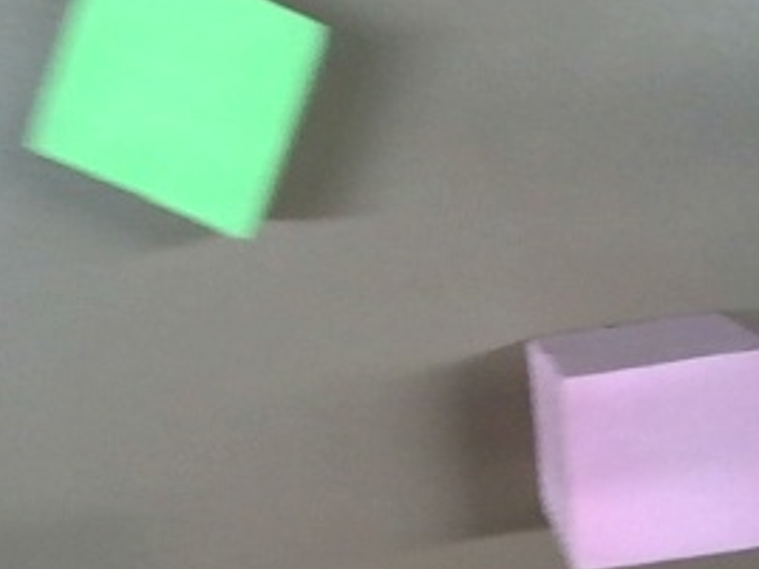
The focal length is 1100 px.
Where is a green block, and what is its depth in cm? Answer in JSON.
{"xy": [177, 86], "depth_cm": 28.1}
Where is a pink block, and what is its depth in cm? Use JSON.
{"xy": [655, 414], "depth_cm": 31.0}
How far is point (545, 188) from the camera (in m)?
0.351
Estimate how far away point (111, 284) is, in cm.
35.3
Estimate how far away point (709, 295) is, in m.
0.362
